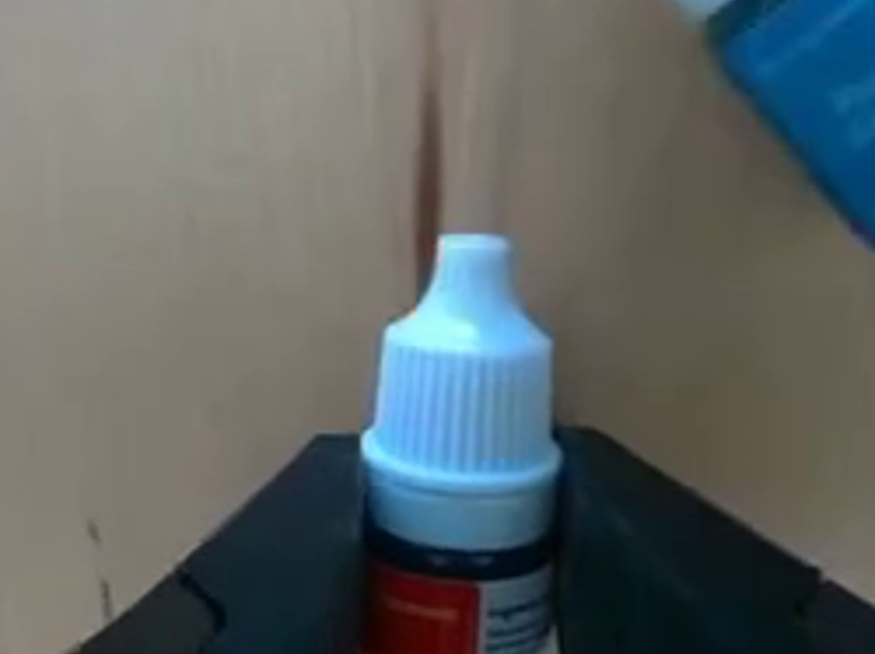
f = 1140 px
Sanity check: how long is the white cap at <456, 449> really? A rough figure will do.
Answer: 3 centimeters
